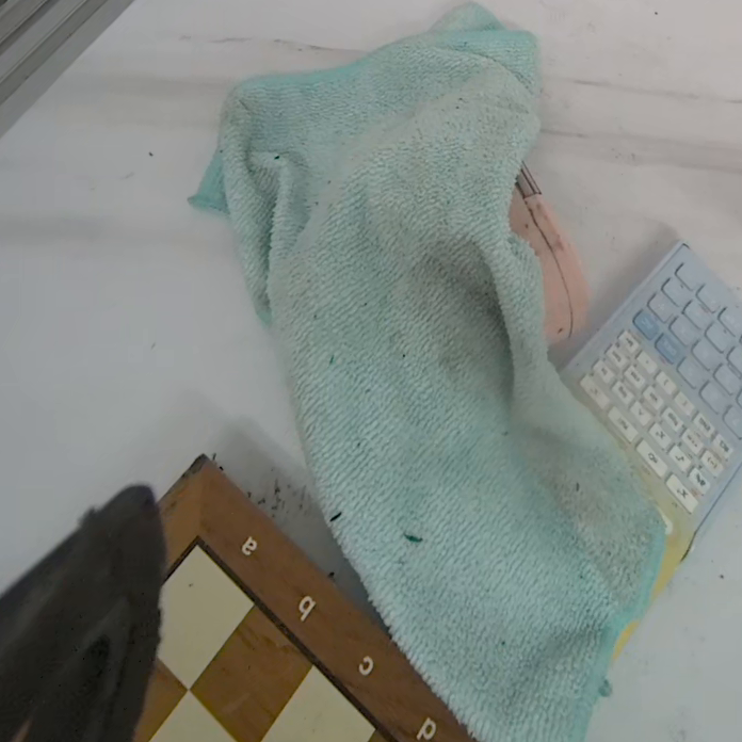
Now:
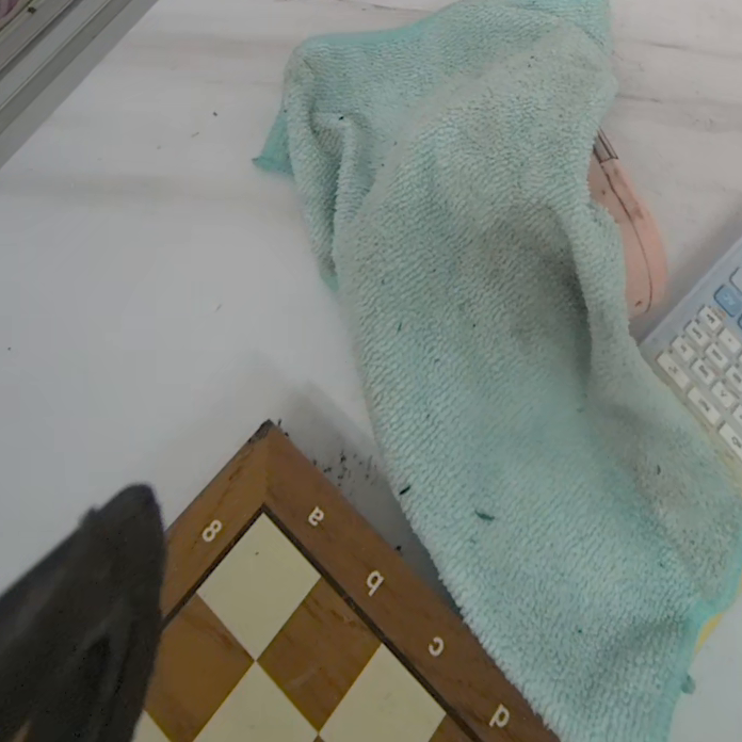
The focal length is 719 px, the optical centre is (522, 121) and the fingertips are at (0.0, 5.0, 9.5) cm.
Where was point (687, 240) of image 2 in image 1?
[608, 268]
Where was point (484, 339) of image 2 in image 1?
[413, 368]
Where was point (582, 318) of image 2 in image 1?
[505, 346]
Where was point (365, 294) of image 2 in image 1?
[298, 329]
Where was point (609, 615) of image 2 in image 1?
[531, 627]
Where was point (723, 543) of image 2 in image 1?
[638, 553]
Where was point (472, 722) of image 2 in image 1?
[400, 736]
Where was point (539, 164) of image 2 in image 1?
[464, 202]
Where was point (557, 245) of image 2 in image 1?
[480, 278]
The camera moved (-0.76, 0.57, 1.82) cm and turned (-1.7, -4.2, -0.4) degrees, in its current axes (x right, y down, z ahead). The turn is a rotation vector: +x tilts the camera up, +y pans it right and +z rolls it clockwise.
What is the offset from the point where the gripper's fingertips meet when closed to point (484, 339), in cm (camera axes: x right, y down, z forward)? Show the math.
In image 1: (413, 368)
Lens distortion: small
With the camera's turn undone = (413, 368) rotated by (1.7, 4.2, 0.4) degrees = (466, 342)
Shift in x = 466 − 484 = -18 px
Pixels from centre = 466 − 522 = -56 px
Depth = (focal length × move right − pixels from centre × move ahead) ÷ shift = (719 × (-0.76) − (-56) × 1.82) ÷ (-18) = (-546.44 − (-101.92)) ÷ (-18) = -444.52 ÷ (-18) = 24.7 cm
Right of the camera ≈ -1.3 cm
Down from the camera ≈ 7.0 cm
Offset = (right, down, depth) − fingertips = (-1.3, 7.0, 24.7) − (0.0, 5.0, 9.5) = (-1.3, 2.0, 15.2) cm
If I closed now, would that point be between the fingertips? no
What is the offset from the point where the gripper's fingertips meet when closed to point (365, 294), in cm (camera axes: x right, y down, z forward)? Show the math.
In image 1: (298, 329)
Lens distortion: small
With the camera's turn undone = (298, 329) rotated by (1.7, 4.2, 0.4) degrees = (355, 301)
Shift in x = 355 − 365 = -10 px
Pixels from centre = 355 − 522 = -167 px
Depth = (focal length × move right − pixels from centre × move ahead) ÷ shift = (719 × (-0.76) − (-167) × 1.82) ÷ (-10) = (-546.44 − (-303.94)) ÷ (-10) = -242.5 ÷ (-10) = 24.2 cm
Right of the camera ≈ -5.3 cm
Down from the camera ≈ 5.5 cm
Offset = (right, down, depth) − fingertips = (-5.3, 5.5, 24.2) − (0.0, 5.0, 9.5) = (-5.3, 0.5, 14.7) cm
If I closed now, would that point be between the fingertips? no
